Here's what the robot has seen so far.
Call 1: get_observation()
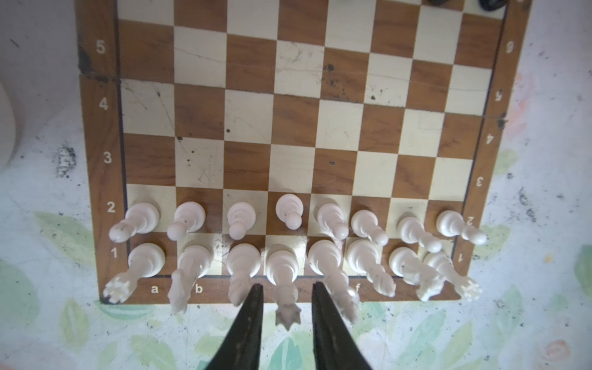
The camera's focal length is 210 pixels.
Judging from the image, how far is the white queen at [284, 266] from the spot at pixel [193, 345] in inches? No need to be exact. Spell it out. four inches
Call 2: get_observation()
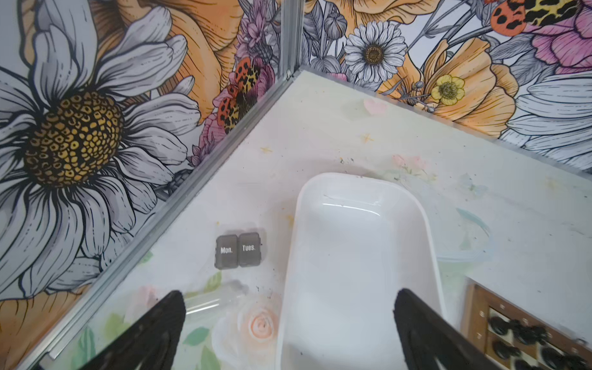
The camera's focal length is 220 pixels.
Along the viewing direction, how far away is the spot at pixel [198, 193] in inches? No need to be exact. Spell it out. thirteen inches
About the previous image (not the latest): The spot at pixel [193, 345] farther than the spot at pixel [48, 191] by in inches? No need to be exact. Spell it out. one inch
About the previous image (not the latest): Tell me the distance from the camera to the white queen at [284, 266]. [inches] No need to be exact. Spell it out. five inches
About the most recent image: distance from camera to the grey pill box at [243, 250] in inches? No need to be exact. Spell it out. eleven inches
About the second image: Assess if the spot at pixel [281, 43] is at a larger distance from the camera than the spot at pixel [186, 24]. yes
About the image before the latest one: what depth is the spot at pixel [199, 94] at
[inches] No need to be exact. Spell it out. four inches
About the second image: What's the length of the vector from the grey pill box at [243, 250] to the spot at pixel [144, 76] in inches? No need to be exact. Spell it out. nine inches
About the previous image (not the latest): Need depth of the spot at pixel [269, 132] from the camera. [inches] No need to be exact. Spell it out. five inches
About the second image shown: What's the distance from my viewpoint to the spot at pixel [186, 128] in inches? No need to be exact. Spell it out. fourteen inches
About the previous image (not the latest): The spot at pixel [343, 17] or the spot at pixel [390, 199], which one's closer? the spot at pixel [343, 17]
